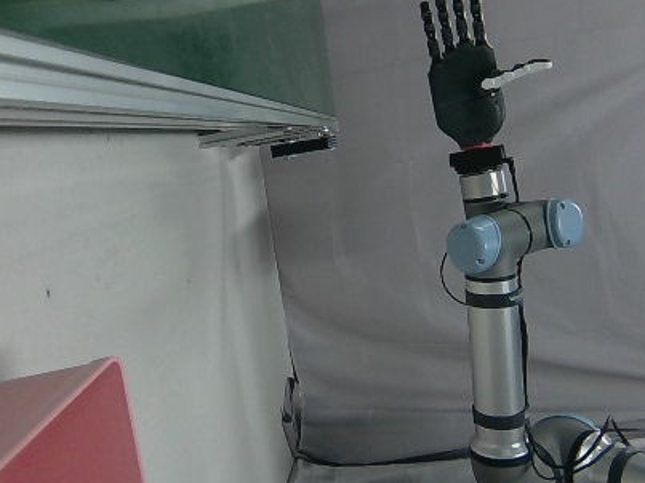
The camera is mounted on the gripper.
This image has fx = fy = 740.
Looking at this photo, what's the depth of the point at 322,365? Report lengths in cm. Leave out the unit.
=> 163.1
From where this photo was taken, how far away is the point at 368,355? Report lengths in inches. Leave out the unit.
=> 63.4
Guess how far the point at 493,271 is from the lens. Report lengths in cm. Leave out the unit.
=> 104.9
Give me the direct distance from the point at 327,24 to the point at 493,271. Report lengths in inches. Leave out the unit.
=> 27.3
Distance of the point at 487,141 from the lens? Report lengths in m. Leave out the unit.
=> 1.176
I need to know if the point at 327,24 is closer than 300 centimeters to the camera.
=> yep
